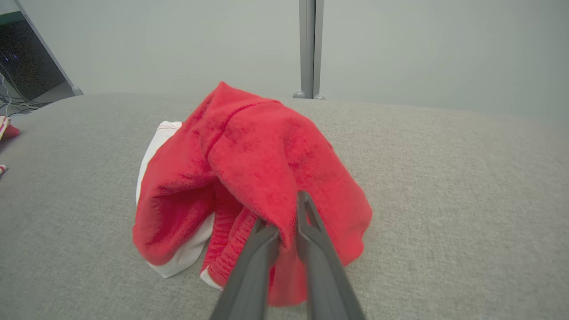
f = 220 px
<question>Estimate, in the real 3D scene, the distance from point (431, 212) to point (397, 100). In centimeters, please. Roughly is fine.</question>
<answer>53</answer>
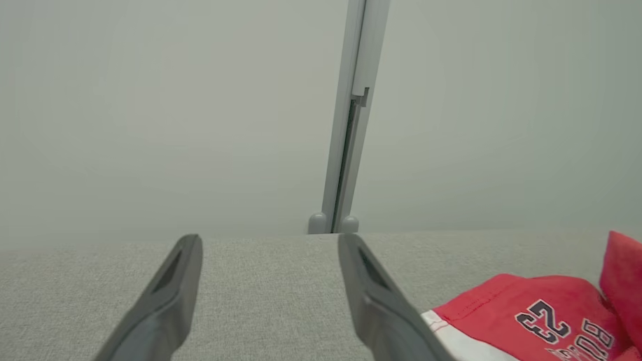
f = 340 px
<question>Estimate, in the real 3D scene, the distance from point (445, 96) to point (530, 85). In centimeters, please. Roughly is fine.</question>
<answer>18</answer>
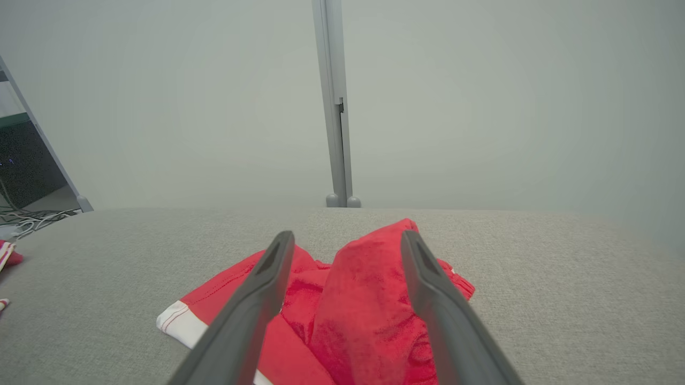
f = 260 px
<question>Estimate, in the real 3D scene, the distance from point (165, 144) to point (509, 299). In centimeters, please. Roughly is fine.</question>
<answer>94</answer>
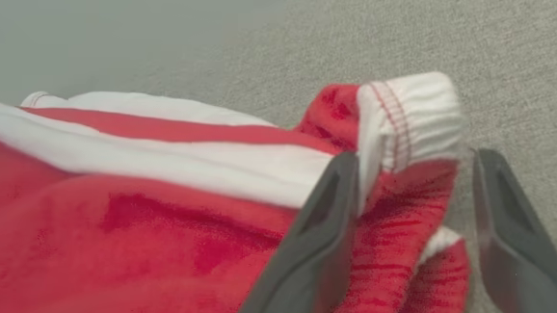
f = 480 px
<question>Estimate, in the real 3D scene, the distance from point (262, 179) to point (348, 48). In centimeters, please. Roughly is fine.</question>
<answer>9</answer>
